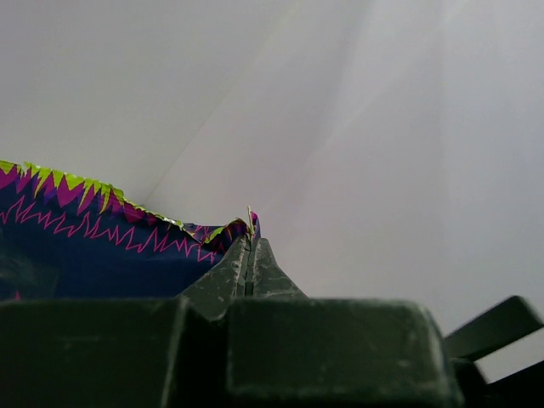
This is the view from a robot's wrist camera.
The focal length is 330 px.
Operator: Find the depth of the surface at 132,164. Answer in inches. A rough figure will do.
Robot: 27
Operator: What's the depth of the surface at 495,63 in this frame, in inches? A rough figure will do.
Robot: 24
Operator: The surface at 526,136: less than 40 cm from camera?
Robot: no
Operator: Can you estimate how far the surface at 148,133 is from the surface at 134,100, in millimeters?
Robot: 112
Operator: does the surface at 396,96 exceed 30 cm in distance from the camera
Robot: yes
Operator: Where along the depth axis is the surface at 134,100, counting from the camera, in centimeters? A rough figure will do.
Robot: 52
